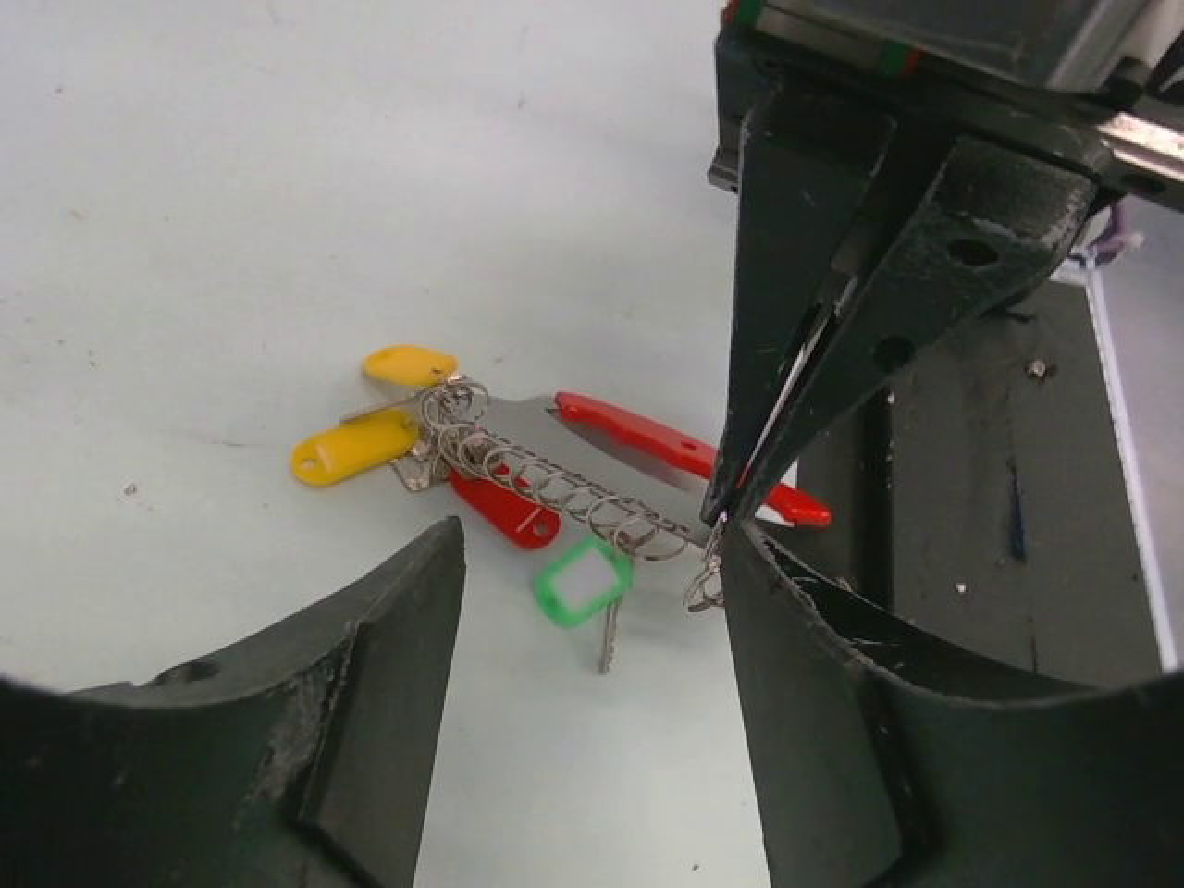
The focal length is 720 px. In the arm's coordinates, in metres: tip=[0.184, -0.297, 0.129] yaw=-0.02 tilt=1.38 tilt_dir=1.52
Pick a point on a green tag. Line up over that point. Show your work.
Green tag: at (589, 578)
Where the gripper would land: (536, 663)
Gap right in the picture ~ 0.015 m
Gap up in the picture ~ 0.026 m
Picture right, in the arm's axes = (cos(yaw), sin(yaw)) = (cos(-0.02), sin(-0.02)) = (1.000, -0.020)
Picture up, in the arm's axes = (-sin(yaw), cos(yaw)) = (0.020, 1.000)
Move = gap right * picture right + gap up * picture up = 0.015 * (1.000, -0.020) + 0.026 * (0.020, 1.000) = (0.016, 0.026) m
Goal = tip + move = (0.184, -0.297) + (0.016, 0.026) = (0.200, -0.271) m
Length of the move = sqrt(0.016**2 + 0.026**2) = 0.031 m
Lined up before moving (within 0.02 m)? 0.031 >= 0.02, so no
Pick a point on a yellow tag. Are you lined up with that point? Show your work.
Yellow tag: at (383, 435)
Where the gripper would land: (536, 663)
Gap right in the picture ~ -0.063 m
Gap up in the picture ~ 0.081 m
Picture right, in the arm's axes = (cos(yaw), sin(yaw)) = (cos(-0.02), sin(-0.02)) = (1.000, -0.020)
Picture up, in the arm's axes = (-sin(yaw), cos(yaw)) = (0.020, 1.000)
Move = gap right * picture right + gap up * picture up = -0.063 * (1.000, -0.020) + 0.081 * (0.020, 1.000) = (-0.061, 0.082) m
Goal = tip + move = (0.184, -0.297) + (-0.061, 0.082) = (0.123, -0.215) m
Length of the move = sqrt((-0.061)**2 + 0.082**2) = 0.102 m
Lined up (within 0.02 m)? 0.102 >= 0.02, so no
